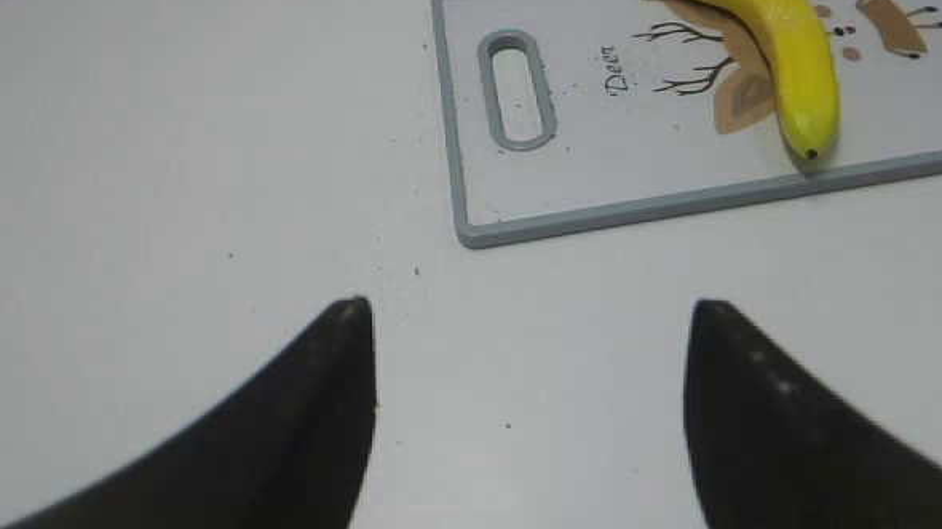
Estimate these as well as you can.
### I need the distance between the fingertips and the board at x=561, y=173. (in millimetres)
318 mm

